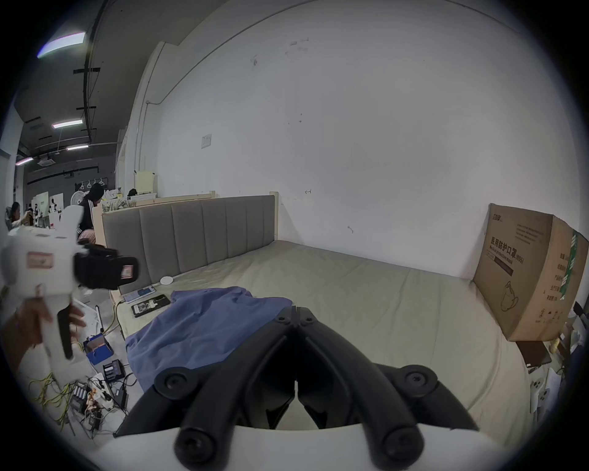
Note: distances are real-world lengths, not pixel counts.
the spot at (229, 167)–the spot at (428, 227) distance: 173 cm
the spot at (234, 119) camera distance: 144 cm
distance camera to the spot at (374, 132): 89 cm
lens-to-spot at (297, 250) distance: 117 cm
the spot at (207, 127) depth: 167 cm
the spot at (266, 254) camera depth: 107 cm
